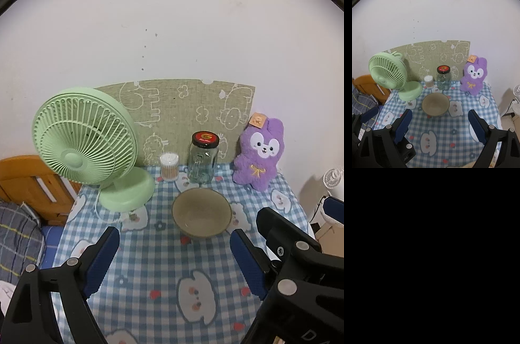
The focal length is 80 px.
Based on this photo, what's the distance between the empty olive-brown bowl located at (436, 104) and the purple plush toy located at (474, 77)? Answer in a sentence. I'd say 24.4 cm.
Does the purple plush toy located at (474, 77) lie beyond 80 cm of the camera? No.
Find the depth of the red-and-black lid located at (443, 69). Tell me briefly. 41.4 cm, roughly.
Find the distance between the blue checked tablecloth located at (447, 129) and the camera. Answer in a sentence. Its depth is about 31.1 cm.
